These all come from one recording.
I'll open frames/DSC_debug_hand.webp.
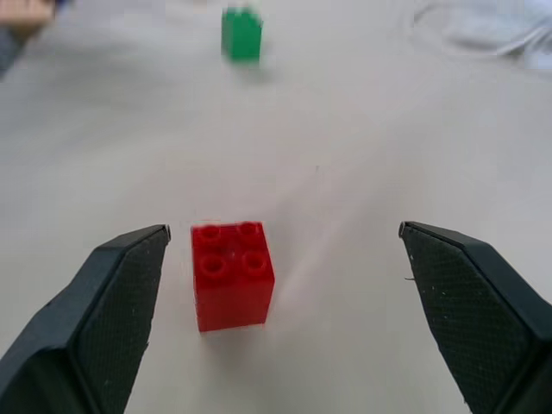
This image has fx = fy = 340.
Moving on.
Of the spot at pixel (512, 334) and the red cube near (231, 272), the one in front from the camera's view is the spot at pixel (512, 334).
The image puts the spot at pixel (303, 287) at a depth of 6.7 inches.
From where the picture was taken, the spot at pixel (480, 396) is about 2.7 inches away.
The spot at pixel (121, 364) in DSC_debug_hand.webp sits 2.7 inches from the camera.
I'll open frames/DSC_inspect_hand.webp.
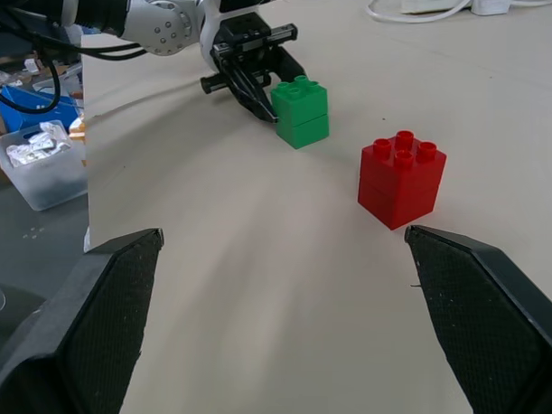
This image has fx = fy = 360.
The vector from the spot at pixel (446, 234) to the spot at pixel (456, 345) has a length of 1.0 inches.
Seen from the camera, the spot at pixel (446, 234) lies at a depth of 3.5 inches.
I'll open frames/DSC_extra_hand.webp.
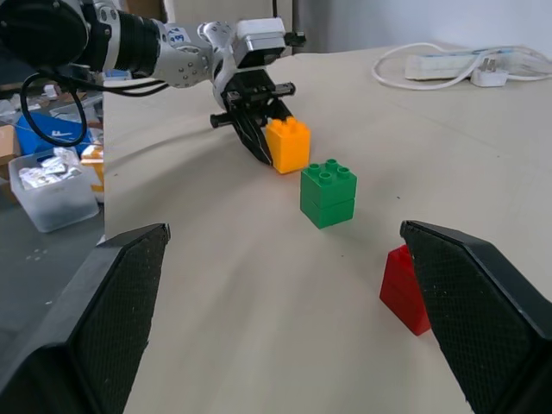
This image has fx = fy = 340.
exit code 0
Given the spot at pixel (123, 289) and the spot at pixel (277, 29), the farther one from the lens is the spot at pixel (277, 29).
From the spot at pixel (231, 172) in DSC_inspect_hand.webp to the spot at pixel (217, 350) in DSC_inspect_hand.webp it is 5.3 inches.
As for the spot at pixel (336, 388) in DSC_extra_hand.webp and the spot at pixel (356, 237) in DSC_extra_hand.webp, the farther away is the spot at pixel (356, 237) in DSC_extra_hand.webp.
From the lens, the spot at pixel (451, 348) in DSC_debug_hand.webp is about 3.0 inches away.
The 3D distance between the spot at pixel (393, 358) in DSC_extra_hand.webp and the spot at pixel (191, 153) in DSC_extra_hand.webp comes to 11.5 inches.
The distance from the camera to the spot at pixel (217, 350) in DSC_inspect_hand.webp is 5.8 inches.
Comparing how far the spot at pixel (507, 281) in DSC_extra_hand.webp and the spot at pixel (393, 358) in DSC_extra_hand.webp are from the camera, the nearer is the spot at pixel (507, 281) in DSC_extra_hand.webp.
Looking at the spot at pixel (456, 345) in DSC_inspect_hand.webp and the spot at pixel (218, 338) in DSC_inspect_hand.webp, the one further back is the spot at pixel (218, 338) in DSC_inspect_hand.webp.
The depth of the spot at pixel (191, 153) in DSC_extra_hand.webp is 14.9 inches.
